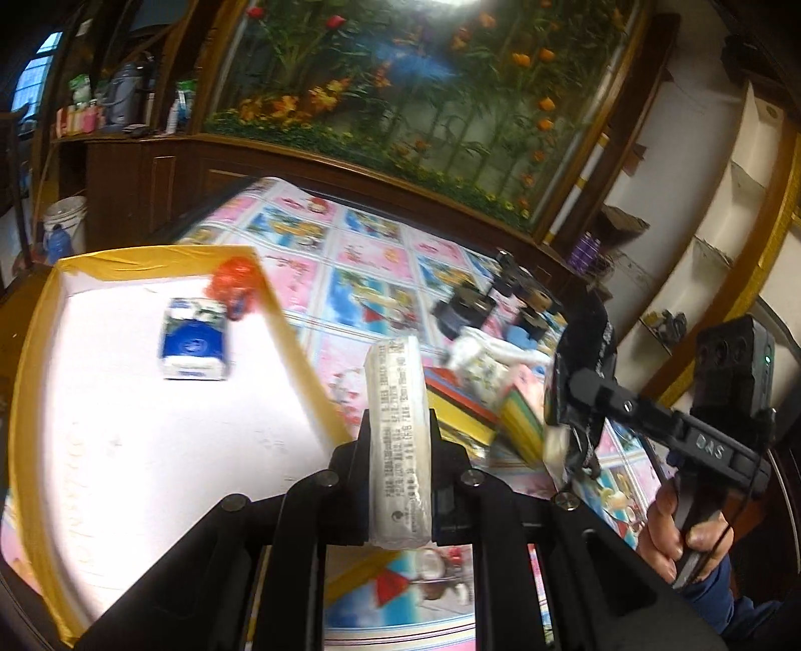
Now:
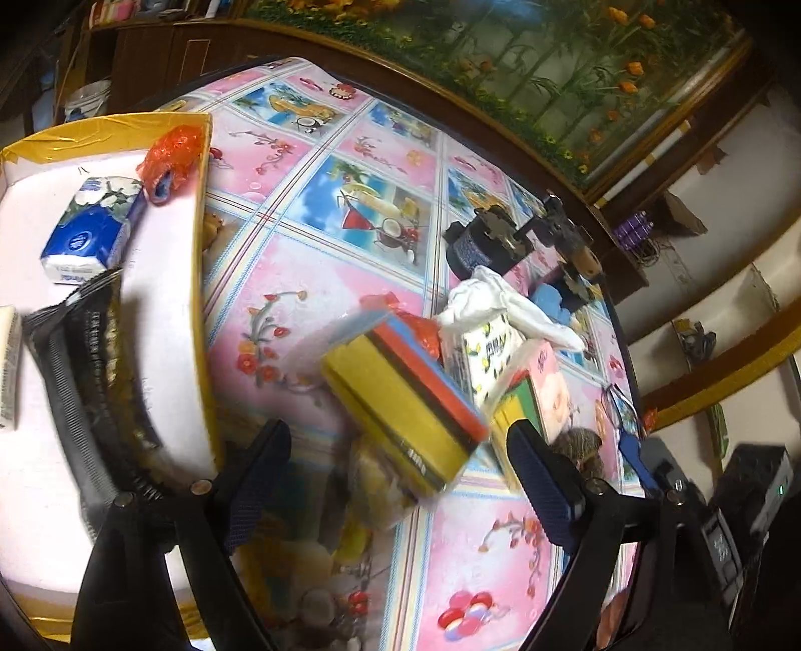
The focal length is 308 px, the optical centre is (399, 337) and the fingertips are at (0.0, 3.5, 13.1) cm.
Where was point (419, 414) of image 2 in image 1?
[460, 415]
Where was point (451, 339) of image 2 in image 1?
[460, 375]
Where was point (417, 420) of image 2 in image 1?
[460, 418]
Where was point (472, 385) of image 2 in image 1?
[482, 399]
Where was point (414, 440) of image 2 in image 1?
[465, 430]
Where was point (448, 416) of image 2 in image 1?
[477, 415]
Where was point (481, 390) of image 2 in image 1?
[488, 400]
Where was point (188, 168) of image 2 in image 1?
[254, 291]
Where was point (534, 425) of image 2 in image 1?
[530, 416]
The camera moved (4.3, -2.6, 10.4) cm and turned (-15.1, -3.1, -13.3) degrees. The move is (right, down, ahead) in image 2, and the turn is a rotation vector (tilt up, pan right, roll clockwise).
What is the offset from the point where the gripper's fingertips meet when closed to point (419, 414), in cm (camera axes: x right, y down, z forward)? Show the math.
In image 1: (460, 415)
Lens distortion: too large to triangulate
Depth: about 13.9 cm
Right of the camera = (x - centre x) * depth / focal length = (419 - 399) * 13.9 / 308 = 0.9 cm
Down from the camera = (y - centre y) * depth / focal length = (414 - 337) * 13.9 / 308 = 3.5 cm
Offset = (right, down, depth) - fingertips = (0.9, 3.5, 13.9) - (0.0, 3.5, 13.1) = (0.9, 0.0, 0.8) cm
Between the fingers? maybe
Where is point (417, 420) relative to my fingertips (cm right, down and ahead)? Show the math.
In image 1: (460, 418)
Lens distortion: small
Without the rotation = (460, 418) rotated by (15.1, 3.1, 13.3) degrees = (464, 349)
Shift in y = 349 - 420 = -71 px
Pixels from centre = 349 - 337 = 12 px
Depth = (focal length * move down - pixels from centre * move ahead) / shift = (308 * (-2.6) - 12 * 10.4) / (-71) = (-800.8 - 124.8) / (-71) = -925.6 / (-71) = 13.0 cm
Right of the camera = (x - centre x) * depth / focal length = (417 - 399) * 13.0 / 308 = 0.8 cm
Down from the camera = (y - centre y) * depth / focal length = (420 - 337) * 13.0 / 308 = 3.5 cm
Offset = (right, down, depth) - fingertips = (0.8, 3.5, 13.0) - (0.0, 3.5, 13.1) = (0.8, 0.0, -0.1) cm
Between the fingers? yes
